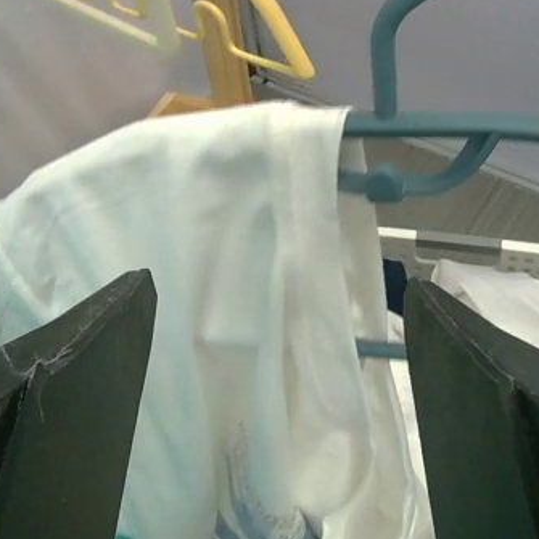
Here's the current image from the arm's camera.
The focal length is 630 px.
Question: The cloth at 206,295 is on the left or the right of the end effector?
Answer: left

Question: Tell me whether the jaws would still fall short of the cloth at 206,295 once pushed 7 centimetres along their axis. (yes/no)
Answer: no

